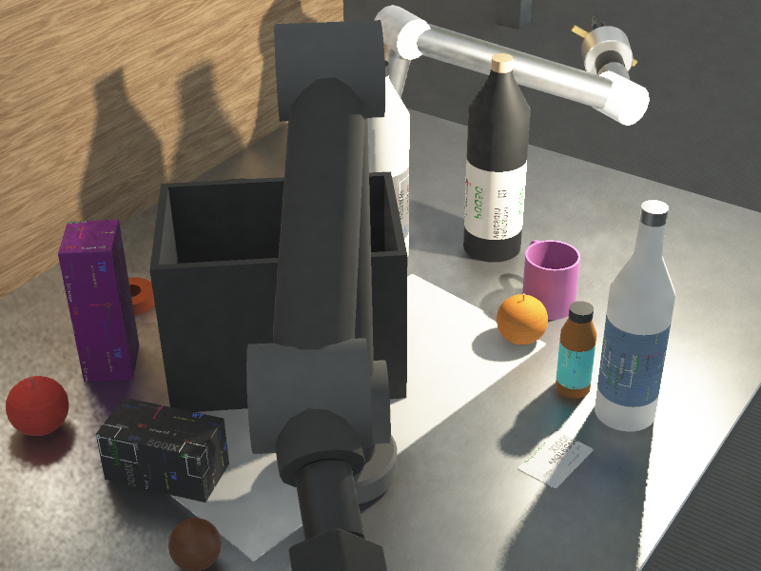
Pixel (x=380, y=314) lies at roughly 1.4 metres from the camera.
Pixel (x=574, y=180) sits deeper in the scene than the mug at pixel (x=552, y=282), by 0.4 metres.
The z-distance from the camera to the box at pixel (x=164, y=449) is 1.3 metres.
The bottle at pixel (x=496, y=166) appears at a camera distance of 1.6 metres.
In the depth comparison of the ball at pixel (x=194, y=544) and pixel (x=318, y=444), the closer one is pixel (x=318, y=444).
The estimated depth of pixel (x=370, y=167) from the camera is 1.6 metres.
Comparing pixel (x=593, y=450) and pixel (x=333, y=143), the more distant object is pixel (x=593, y=450).
